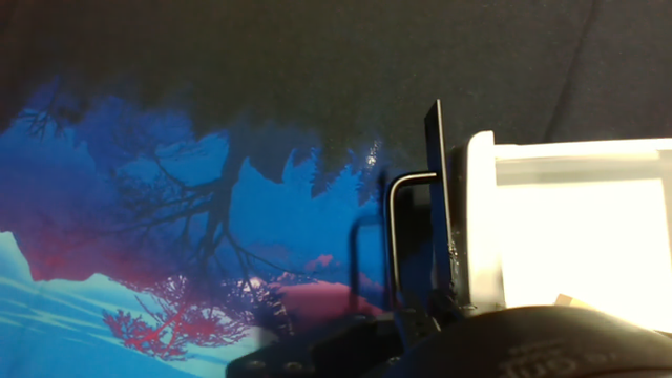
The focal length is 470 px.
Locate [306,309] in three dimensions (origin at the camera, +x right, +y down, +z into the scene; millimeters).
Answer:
(-30, 96, 385)

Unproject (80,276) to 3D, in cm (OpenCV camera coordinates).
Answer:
(-20.8, 6.8, 37.9)

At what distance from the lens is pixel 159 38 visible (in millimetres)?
392

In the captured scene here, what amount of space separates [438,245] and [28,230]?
1.073 ft

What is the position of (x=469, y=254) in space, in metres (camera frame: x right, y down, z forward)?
(0.056, 0.028, 0.209)

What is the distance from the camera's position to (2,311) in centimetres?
37.4

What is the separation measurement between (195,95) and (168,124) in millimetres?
33

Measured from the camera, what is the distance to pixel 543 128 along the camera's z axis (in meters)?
0.400

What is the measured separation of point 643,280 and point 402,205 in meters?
0.174

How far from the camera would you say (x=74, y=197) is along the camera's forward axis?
15.03 inches

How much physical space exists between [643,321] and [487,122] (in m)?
0.186

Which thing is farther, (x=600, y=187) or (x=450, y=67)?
(x=450, y=67)

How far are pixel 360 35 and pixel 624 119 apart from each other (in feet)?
0.767

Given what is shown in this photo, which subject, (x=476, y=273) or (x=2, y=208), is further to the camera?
(x=2, y=208)

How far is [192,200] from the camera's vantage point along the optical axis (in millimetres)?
386

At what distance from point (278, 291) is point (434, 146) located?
0.203 m

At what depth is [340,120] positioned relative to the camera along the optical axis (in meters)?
0.394

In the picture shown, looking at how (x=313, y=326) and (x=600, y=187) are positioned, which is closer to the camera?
(x=600, y=187)

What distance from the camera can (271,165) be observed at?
0.389 metres

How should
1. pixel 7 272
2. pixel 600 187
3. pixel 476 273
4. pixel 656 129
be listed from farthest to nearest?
pixel 656 129 > pixel 7 272 > pixel 600 187 > pixel 476 273

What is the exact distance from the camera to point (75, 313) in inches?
14.86

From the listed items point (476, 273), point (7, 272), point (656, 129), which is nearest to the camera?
point (476, 273)

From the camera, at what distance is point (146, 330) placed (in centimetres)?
37.9
